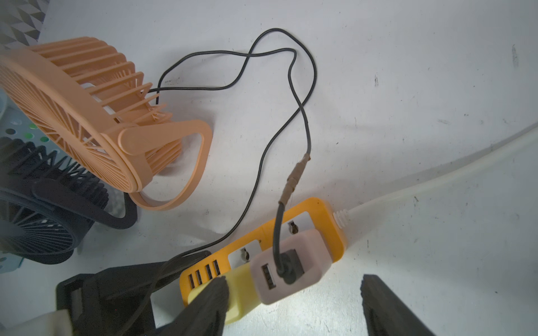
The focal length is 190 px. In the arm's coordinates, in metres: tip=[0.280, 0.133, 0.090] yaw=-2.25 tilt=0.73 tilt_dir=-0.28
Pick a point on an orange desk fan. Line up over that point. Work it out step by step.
Orange desk fan: at (88, 116)
Spot straight below the gripper: (298, 271)
Gap right in the picture ≈ -0.143 m
Gap up in the picture ≈ 0.096 m
Picture right, in the arm's axes = (cos(yaw), sin(yaw)) = (cos(-2.25), sin(-2.25)) = (-0.628, -0.778)
Picture up, in the arm's axes = (-sin(yaw), cos(yaw)) = (0.778, -0.628)
Move = gap right × picture right + gap up × picture up = -0.143 × (-0.628, -0.778) + 0.096 × (0.778, -0.628) = (0.164, 0.051) m
Goal = tip + move = (0.280, 0.133) + (0.164, 0.051) = (0.444, 0.184) m
Distance to move = √(0.164² + 0.051²) = 0.172 m
Already lined up (within 0.02 m)? 0.172 ≥ 0.02, so no
